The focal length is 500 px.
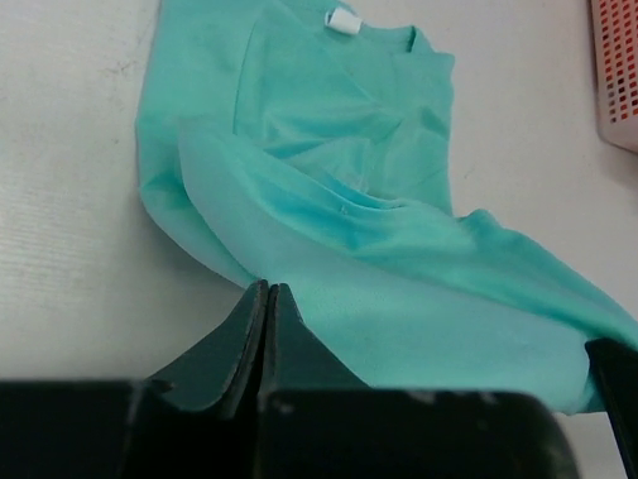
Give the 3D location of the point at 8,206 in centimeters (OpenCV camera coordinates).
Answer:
(-16.5, -1.7, 25.3)

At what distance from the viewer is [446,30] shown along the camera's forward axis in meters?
0.470

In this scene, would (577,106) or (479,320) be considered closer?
(479,320)

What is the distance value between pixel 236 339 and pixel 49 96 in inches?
9.56

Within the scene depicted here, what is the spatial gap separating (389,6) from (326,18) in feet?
0.262

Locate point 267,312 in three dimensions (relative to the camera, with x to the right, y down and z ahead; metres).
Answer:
(-0.012, 0.017, 0.115)

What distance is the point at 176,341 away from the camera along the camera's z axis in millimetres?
294

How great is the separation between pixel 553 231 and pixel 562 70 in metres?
0.195

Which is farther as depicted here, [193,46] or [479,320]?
[193,46]

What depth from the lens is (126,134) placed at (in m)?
0.292

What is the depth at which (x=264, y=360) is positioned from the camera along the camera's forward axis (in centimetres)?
8.9

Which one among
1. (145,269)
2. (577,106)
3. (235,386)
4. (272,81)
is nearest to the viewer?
(235,386)

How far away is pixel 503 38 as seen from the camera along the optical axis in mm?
521

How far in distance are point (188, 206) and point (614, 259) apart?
20.29 inches

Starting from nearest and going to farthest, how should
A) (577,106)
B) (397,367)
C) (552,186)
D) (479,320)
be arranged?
(397,367) < (479,320) < (552,186) < (577,106)

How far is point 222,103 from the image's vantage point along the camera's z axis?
0.325 meters

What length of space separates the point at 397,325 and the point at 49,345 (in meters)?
0.182

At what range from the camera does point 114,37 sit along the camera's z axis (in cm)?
29.5

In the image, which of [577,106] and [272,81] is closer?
[272,81]

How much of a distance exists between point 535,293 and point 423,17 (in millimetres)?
289

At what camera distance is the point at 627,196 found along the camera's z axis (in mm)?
623

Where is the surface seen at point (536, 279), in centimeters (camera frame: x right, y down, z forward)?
(12.6, 2.3, 29.5)

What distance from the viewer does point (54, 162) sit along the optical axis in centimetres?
26.8
